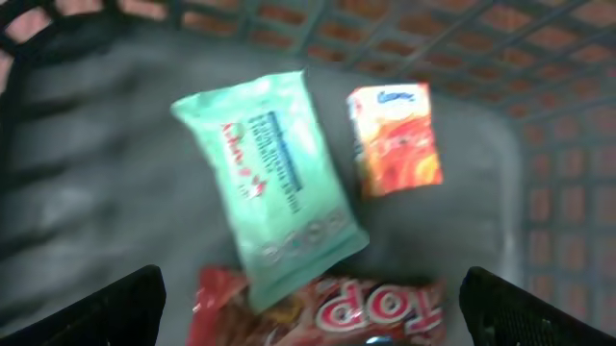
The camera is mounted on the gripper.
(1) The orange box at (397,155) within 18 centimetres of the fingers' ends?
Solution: yes
